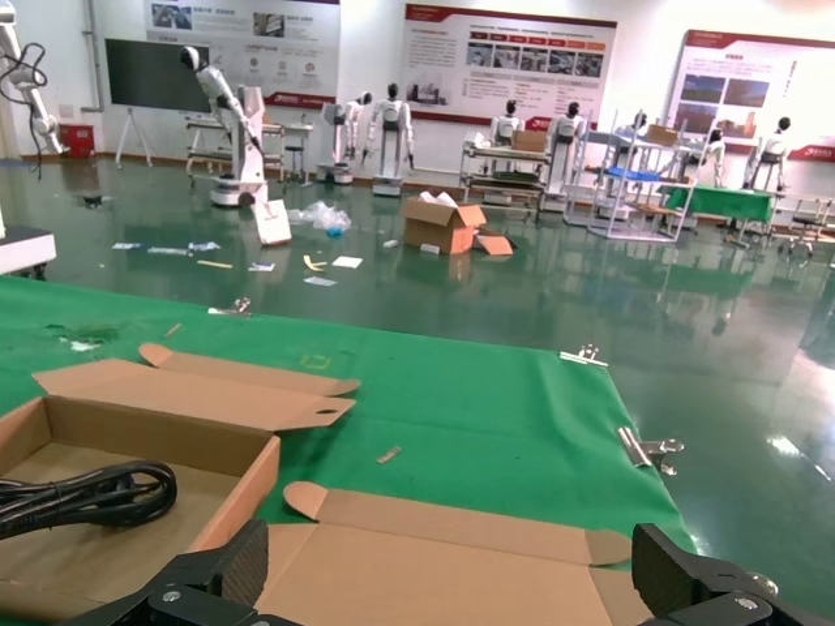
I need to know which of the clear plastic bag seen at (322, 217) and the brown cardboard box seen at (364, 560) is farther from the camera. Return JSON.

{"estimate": "clear plastic bag"}

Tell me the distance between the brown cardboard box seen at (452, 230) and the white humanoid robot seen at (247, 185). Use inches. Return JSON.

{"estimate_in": 103}

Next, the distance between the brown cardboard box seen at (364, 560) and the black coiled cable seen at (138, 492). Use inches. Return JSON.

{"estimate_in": 8}

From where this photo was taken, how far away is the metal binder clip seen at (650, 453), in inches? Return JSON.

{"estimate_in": 24}

